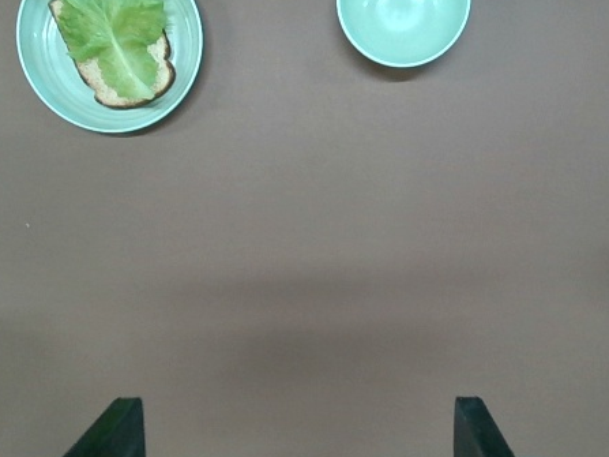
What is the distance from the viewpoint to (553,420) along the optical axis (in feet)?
2.05

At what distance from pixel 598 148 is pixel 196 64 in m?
0.46

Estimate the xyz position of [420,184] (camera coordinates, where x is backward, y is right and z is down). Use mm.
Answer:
(-596, 133, -50)

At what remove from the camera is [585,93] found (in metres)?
0.57

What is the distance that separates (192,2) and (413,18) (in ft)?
0.78

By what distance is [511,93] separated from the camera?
57.6 cm

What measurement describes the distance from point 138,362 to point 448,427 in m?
0.38

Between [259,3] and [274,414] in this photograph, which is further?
[274,414]

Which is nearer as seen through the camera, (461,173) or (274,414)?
(461,173)

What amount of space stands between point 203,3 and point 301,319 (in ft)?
1.23

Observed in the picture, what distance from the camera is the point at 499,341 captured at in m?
0.62

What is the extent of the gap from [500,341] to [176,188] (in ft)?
1.37

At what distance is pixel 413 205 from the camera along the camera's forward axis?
0.60m

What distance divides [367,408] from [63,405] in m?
0.37

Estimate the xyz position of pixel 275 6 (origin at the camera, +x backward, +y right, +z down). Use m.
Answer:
(-0.579, -0.032, -0.247)

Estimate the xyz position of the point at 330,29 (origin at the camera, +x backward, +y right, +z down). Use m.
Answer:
(-0.579, 0.029, -0.222)

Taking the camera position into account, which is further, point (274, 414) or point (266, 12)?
point (274, 414)

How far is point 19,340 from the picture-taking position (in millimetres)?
650

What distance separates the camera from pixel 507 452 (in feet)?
0.39

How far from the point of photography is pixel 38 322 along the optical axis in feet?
2.12

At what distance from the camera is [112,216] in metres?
0.62
